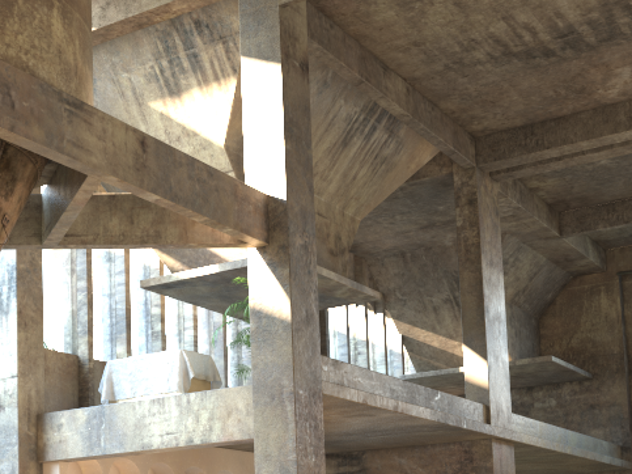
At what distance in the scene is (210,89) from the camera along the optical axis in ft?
55.9

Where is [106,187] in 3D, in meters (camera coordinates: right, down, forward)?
(-3.31, -0.77, 18.39)

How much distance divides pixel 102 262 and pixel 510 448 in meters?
39.8

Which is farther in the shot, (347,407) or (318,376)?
(347,407)

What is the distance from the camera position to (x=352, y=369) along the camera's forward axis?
16.1 m

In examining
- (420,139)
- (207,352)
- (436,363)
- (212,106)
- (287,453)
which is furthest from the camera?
(207,352)

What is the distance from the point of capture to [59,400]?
56.2 ft

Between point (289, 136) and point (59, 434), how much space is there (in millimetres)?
5363

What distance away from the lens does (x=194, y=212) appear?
1331 centimetres

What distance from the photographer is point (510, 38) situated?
18132 mm

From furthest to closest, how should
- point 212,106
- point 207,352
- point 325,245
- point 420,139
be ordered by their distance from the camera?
point 207,352 → point 420,139 → point 325,245 → point 212,106

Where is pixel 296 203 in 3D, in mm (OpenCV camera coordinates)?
(-256, -406, 14914)

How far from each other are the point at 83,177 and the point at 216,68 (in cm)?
509

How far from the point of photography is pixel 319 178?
19.5m

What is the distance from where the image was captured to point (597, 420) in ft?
94.0

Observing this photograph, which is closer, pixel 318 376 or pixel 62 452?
pixel 318 376

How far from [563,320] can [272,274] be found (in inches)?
657

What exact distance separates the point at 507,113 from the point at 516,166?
59.8 inches

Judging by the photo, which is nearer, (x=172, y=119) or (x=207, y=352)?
(x=172, y=119)

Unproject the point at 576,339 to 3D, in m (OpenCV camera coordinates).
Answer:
(6.52, 2.60, 29.42)

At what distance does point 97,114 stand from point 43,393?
20.1 ft

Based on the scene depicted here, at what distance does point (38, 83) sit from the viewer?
37.0ft

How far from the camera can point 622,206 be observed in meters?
25.8
